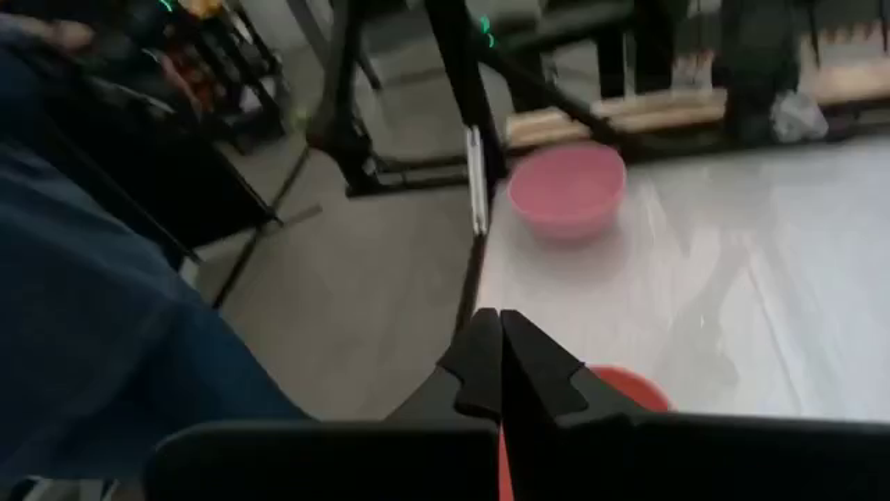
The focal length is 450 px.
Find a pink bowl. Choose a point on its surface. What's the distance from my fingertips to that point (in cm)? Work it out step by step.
Where the fingertips would meet: pixel (494, 327), depth ≈ 10.9 cm
Pink bowl: pixel (566, 191), depth ≈ 61.5 cm
Forward = object depth − fingertip depth = 61.5 − 10.9 = 50.6 cm
Right of the fingertips ≈ 14.8 cm
Down from the fingertips ≈ -10.1 cm
Total distance = √(forward² + right² + down²) = √(50.6² + 14.8² + (-10.1)²) = 53.7 cm
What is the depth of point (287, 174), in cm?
258.7
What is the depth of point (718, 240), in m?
0.530
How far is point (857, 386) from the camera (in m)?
0.394
